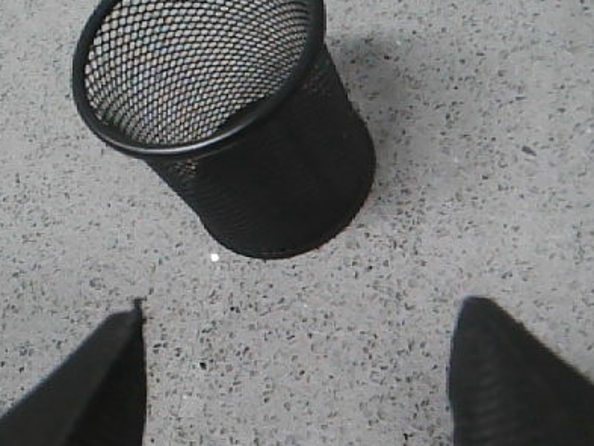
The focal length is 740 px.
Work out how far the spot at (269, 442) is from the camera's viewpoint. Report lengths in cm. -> I'd estimate 27.3 centimetres.
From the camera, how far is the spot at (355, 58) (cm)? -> It's about 33.3 centimetres away.
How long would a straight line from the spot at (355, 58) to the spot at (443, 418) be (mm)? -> Best guess: 161 millimetres.
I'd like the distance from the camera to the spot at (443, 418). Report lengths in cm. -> 25.8 centimetres or so.
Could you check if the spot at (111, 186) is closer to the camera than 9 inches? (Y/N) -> N.
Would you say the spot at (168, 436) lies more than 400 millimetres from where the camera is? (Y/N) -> N.
